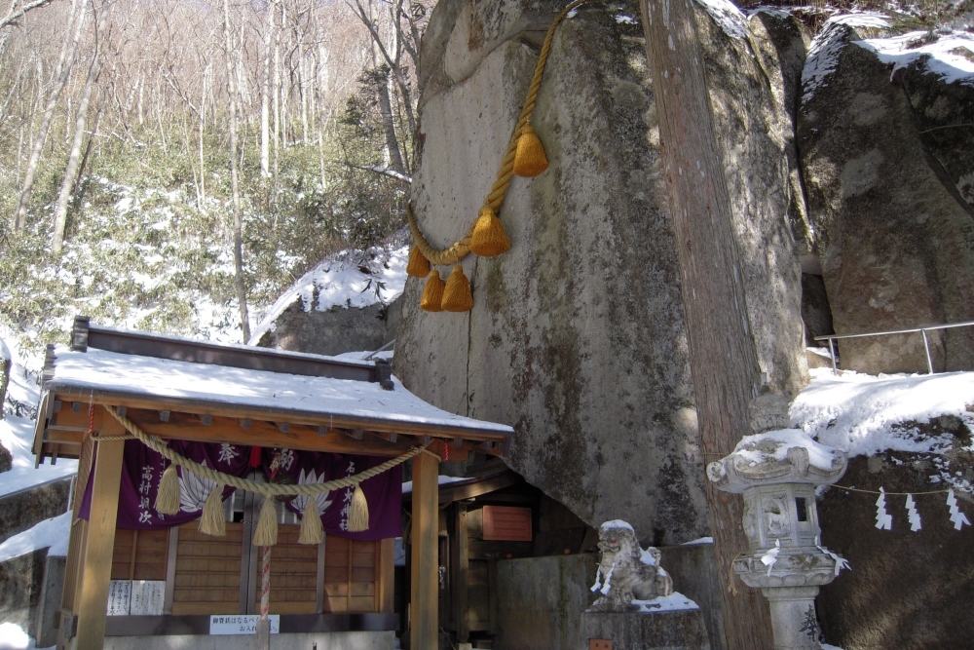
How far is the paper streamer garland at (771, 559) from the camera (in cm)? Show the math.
Edges: (780, 543), (766, 573)
Real size ≈ 21.3 cm
Size in pixels = √((780 - 766)² + (573 - 543)²) = 33 px
Focal length ≈ 780 px
Depth = focal length × real size / size in pixels = 780 × 21.3 / 33 = 503.5 cm
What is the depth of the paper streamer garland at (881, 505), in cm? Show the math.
Edges: (883, 487), (882, 529)
Real size ≈ 35.1 cm
Size in pixels = √((883 - 882)² + (529 - 487)²) = 42 px
Depth = focal length × real size / size in pixels = 780 × 35.1 / 42 = 651.9 cm
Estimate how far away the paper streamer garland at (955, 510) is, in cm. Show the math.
Edges: (949, 489), (968, 525)
Real size ≈ 35.1 cm
Size in pixels = √((968 - 949)² + (525 - 489)²) = 41 px
Depth = focal length × real size / size in pixels = 780 × 35.1 / 41 = 667.8 cm
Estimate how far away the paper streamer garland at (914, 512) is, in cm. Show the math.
Edges: (908, 493), (916, 531)
Real size ≈ 32.2 cm
Size in pixels = √((916 - 908)² + (531 - 493)²) = 39 px
Depth = focal length × real size / size in pixels = 780 × 32.2 / 39 = 644.0 cm
